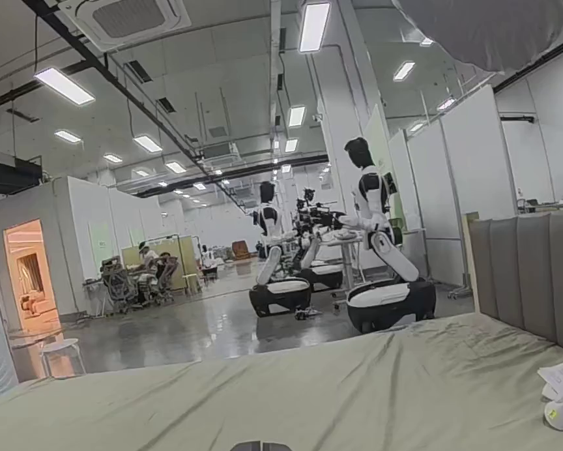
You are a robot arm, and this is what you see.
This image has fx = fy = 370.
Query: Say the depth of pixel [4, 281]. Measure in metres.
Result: 6.870 metres
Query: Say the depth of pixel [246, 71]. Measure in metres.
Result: 8.256 metres
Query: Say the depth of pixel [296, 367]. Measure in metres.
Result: 1.067 metres
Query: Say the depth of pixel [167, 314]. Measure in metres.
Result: 5.917 metres
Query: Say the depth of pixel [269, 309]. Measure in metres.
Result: 4.319 metres
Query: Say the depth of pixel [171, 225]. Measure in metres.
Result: 8.568 metres
